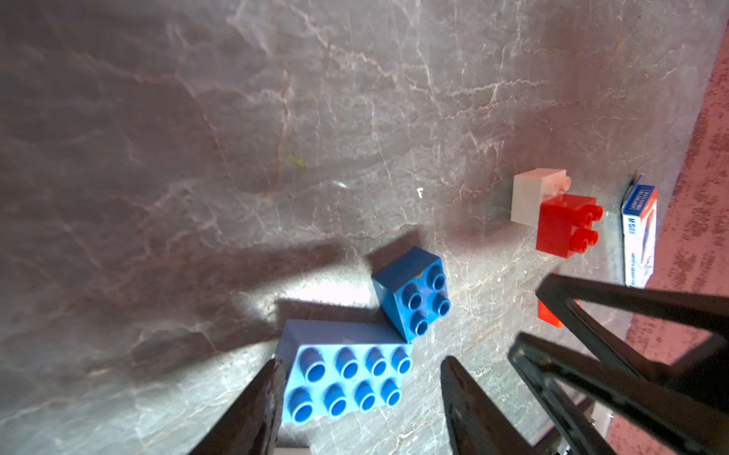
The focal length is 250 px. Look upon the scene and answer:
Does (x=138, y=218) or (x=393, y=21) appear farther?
(x=393, y=21)

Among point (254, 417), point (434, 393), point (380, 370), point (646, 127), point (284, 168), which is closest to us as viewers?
point (254, 417)

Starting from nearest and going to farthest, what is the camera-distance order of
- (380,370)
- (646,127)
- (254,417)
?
(254,417) < (380,370) < (646,127)

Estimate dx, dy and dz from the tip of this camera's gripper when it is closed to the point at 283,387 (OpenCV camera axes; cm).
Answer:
(-2.9, 0.6, 0.1)

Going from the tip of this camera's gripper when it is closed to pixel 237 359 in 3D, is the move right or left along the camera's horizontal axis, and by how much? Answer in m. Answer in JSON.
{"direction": "left", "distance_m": 0.051}

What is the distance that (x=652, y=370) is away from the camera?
0.413 ft

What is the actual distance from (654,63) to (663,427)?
1.198ft

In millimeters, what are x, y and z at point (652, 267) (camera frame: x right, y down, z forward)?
(446, 58, 392)

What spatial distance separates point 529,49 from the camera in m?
0.16

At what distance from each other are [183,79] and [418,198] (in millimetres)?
108

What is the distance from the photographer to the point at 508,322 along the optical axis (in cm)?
22.4

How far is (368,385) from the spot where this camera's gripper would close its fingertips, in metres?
0.03

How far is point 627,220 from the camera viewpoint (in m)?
0.32

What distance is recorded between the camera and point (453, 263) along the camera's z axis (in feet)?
0.55

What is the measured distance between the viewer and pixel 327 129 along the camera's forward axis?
0.10 m

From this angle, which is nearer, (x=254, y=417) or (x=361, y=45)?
(x=254, y=417)

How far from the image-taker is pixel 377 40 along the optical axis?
10.8cm

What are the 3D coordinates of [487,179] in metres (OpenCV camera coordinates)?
(0.082, -0.028, 0.167)

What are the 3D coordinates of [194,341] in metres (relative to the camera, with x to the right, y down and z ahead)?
(-0.062, 0.040, 0.096)

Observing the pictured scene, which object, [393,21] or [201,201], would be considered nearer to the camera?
[201,201]

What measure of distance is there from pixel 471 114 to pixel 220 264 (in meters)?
0.14

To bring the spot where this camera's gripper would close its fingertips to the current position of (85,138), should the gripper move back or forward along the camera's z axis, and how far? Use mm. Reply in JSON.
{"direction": "back", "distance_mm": 25}

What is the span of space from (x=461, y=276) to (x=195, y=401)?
15.5 cm

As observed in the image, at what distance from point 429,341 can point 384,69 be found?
15.3 cm

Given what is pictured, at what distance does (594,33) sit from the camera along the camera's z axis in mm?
196

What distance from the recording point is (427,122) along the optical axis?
0.13 meters

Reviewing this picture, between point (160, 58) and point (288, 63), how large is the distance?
0.124 ft
